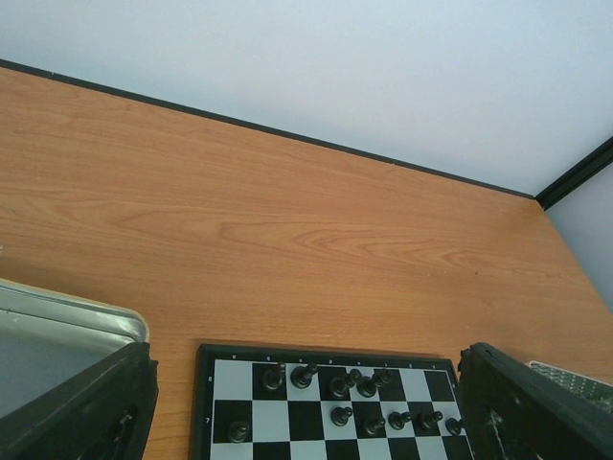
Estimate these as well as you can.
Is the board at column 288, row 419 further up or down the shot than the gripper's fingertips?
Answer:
Down
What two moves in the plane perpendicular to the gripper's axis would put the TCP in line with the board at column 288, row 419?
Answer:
Left: 0.015 m, down: 0.204 m
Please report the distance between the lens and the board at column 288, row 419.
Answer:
~0.314 m
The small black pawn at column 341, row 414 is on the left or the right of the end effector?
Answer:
Right
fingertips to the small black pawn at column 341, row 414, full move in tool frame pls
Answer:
Right: 0.030 m, down: 0.208 m, forward: 0.156 m
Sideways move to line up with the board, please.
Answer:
Left: 0.015 m
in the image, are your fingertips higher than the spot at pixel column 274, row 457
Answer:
Yes
